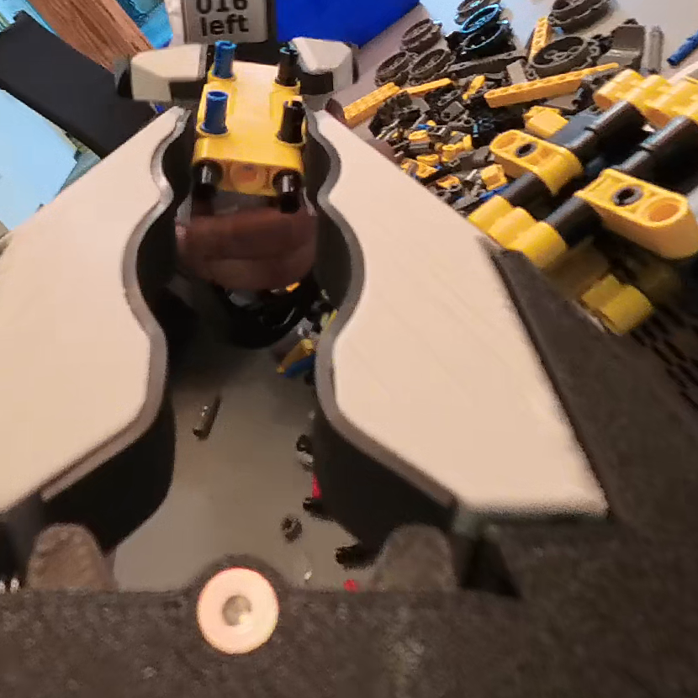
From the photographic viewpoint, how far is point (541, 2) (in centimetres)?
46.9

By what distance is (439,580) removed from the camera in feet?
0.214

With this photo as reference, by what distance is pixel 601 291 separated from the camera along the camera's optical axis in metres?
0.144

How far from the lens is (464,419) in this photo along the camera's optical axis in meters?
0.078

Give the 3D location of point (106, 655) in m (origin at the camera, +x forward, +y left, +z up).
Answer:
(0.055, 0.018, -0.021)

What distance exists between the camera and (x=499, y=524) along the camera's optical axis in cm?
7.1

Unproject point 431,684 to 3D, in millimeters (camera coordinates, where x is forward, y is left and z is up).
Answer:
(57, -5, -22)

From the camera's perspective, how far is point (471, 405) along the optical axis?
0.079 meters

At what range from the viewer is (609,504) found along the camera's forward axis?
73mm

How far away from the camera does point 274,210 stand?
0.268 m

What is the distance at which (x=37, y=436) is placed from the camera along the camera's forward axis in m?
0.070
